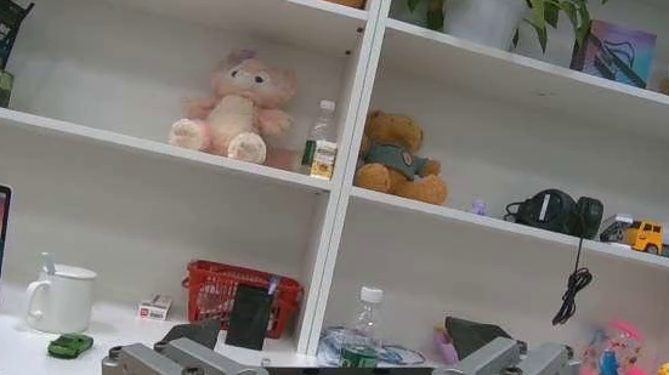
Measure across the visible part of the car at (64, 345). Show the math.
True size ≈ 6.4 cm
Endpoints: (49, 345), (92, 345)
Size in the image = 92 − 49 = 43 px
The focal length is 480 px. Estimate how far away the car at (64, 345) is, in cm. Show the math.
Depth = focal length × true size / size in the image = 480 × 6.4 / 43 = 71.4 cm
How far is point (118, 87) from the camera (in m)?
1.124
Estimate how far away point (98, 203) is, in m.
1.121
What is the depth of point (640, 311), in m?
1.290
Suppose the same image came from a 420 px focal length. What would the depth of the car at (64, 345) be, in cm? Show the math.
Depth = focal length × true size / size in the image = 420 × 6.4 / 43 = 62.5 cm
